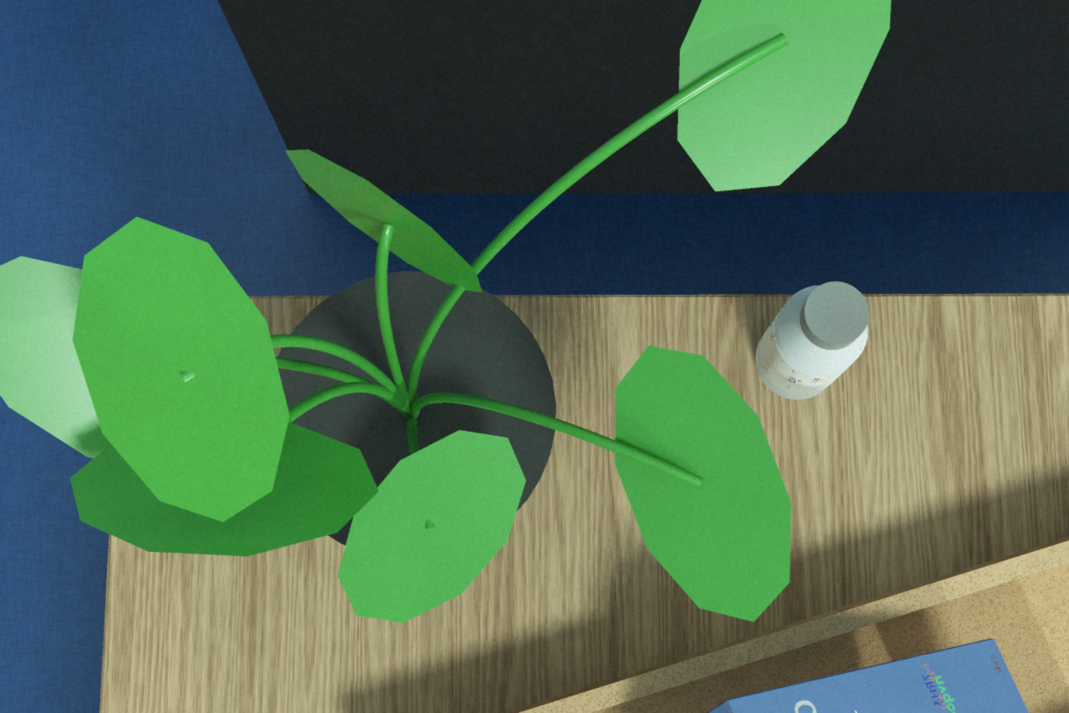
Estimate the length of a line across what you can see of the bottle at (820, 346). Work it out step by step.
True size ≈ 4.2 cm
Opposite edges: (782, 308), (844, 370)
Size in the image = sqrt((844 - 782)^2 + (370 - 308)^2) = 88 px
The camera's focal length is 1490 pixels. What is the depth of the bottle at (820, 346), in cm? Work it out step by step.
Depth = focal length * true size / size in the image = 1490 * 4.2 / 88 = 71.1 cm
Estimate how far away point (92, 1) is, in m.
1.596
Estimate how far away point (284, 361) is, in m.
0.533
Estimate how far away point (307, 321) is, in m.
0.676
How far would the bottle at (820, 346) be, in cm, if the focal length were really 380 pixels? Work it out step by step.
Depth = focal length * true size / size in the image = 380 * 4.2 / 88 = 18.1 cm
